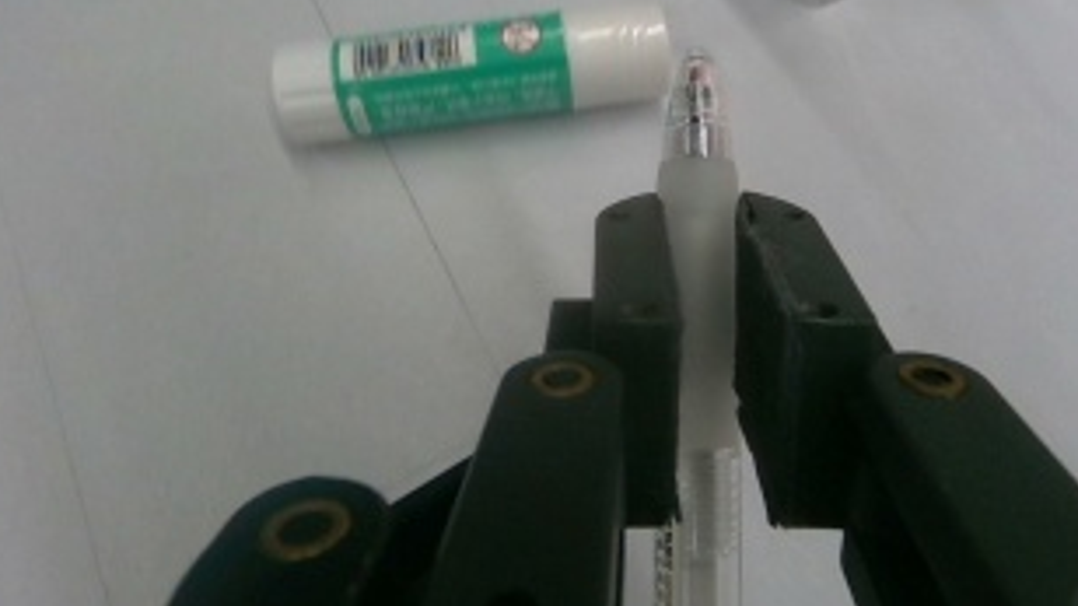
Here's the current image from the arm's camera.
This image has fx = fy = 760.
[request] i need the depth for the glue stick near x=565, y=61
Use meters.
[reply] approximately 0.186m
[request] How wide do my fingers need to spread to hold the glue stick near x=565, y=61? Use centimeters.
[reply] approximately 2.4cm
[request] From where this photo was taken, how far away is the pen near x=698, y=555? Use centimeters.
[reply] approximately 9.4cm
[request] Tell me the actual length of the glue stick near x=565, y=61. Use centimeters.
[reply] approximately 9.6cm
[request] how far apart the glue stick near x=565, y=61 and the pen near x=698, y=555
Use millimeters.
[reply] approximately 125mm
